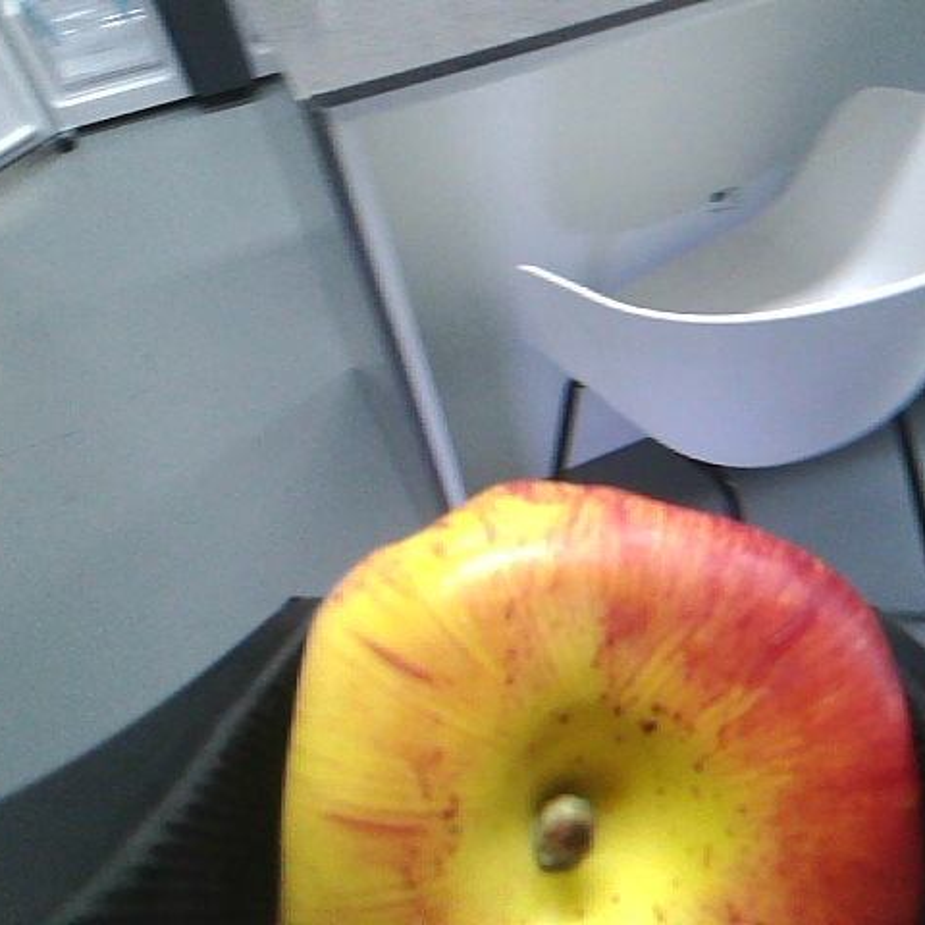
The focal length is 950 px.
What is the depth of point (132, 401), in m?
1.92
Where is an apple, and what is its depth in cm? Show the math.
Pixel: (602, 712)
Edges: (297, 703), (906, 703)
Size in the image = 906 − 297 = 609 px
Real size ≈ 6.1 cm
Distance from the camera = focal length × real size ÷ size in the image = 950 × 6.1 ÷ 609 = 9.5 cm
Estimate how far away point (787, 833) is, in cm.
9.2
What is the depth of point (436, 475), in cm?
113.2
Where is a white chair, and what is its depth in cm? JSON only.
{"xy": [804, 328], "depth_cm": 82.2}
